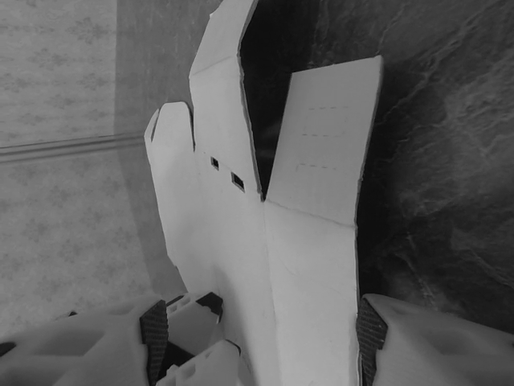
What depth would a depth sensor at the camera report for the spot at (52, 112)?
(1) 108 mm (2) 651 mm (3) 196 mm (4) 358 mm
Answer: (2) 651 mm
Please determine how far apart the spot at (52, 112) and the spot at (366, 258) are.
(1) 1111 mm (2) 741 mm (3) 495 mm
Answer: (2) 741 mm
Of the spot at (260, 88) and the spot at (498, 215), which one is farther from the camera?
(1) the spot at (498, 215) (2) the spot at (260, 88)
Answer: (2) the spot at (260, 88)
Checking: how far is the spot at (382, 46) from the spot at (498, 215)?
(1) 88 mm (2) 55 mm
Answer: (2) 55 mm
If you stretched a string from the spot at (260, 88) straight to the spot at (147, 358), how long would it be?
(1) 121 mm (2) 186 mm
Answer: (1) 121 mm
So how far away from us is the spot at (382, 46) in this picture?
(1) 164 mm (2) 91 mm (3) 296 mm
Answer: (2) 91 mm
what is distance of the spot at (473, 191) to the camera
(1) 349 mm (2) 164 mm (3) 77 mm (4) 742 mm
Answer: (3) 77 mm
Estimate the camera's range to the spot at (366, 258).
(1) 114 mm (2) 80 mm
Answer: (1) 114 mm
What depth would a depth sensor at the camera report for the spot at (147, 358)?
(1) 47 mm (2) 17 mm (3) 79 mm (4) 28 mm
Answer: (3) 79 mm
